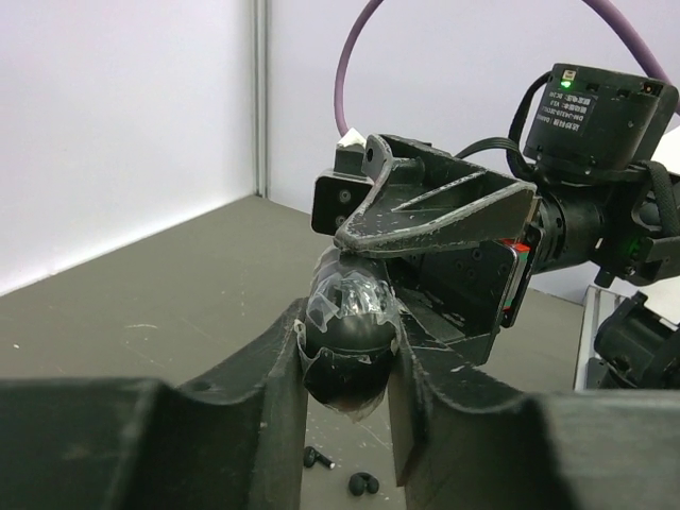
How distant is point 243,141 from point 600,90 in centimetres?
81.8

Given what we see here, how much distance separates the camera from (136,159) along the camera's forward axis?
71.4 cm

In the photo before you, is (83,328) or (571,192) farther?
(83,328)

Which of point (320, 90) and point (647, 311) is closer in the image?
point (647, 311)

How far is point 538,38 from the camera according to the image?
0.614 m

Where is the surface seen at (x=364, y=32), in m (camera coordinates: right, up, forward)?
(0.035, 0.403, 0.745)

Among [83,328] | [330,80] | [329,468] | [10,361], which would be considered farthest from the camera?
[330,80]

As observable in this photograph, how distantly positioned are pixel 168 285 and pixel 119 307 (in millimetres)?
77

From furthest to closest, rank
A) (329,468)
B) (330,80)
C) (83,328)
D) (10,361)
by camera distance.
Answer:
1. (330,80)
2. (83,328)
3. (10,361)
4. (329,468)

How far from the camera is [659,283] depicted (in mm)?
384

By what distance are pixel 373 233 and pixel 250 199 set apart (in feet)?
2.802

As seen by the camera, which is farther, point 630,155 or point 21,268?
point 21,268

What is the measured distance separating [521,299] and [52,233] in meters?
0.691

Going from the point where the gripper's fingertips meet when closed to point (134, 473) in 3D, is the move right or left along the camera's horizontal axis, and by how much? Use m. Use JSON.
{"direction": "left", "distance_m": 0.016}

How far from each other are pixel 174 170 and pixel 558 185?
0.721 m

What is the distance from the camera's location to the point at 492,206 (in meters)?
0.148

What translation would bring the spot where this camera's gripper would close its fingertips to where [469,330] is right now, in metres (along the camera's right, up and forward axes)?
(0.054, -0.014, 0.034)

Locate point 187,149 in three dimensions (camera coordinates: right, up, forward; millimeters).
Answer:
(-305, 205, 799)

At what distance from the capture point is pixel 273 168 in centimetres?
97.7

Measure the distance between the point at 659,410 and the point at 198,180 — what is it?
35.15 inches

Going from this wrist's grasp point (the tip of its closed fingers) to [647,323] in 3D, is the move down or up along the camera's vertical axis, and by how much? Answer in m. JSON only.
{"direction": "down", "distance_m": 0.045}

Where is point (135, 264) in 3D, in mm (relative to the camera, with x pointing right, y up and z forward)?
(-339, -14, 666)

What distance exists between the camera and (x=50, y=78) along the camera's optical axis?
0.563 m

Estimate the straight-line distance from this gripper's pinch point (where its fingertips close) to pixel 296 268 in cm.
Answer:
55.3

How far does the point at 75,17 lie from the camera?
56.7 centimetres

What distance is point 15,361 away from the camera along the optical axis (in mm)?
465

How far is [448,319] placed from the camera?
189mm
